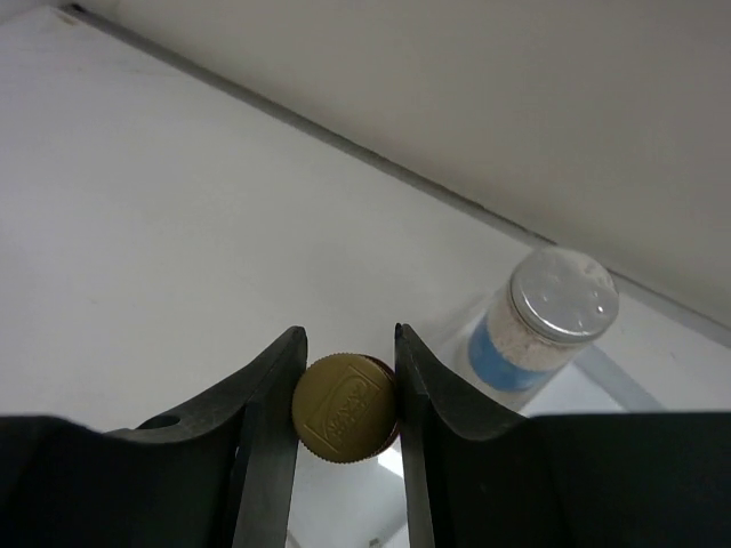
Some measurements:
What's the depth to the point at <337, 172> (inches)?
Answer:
19
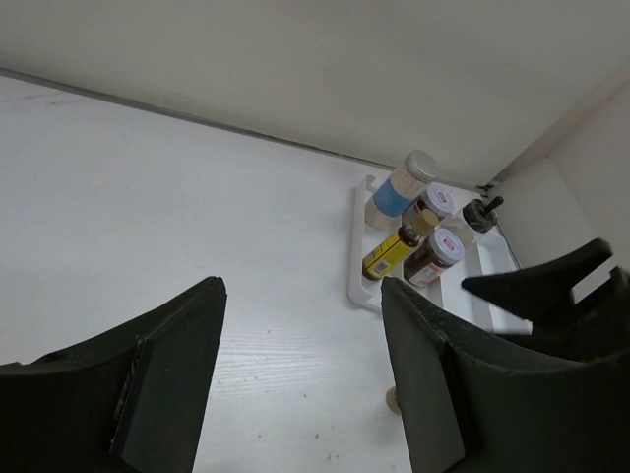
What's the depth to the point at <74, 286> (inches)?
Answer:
16
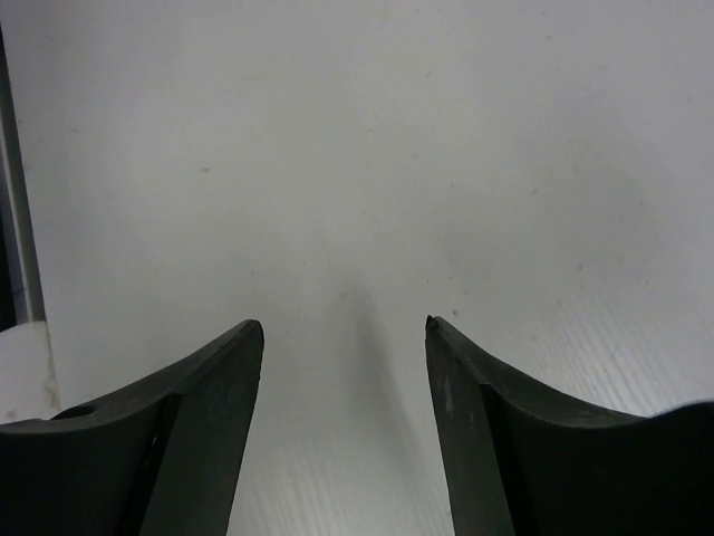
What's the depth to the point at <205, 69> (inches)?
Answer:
11
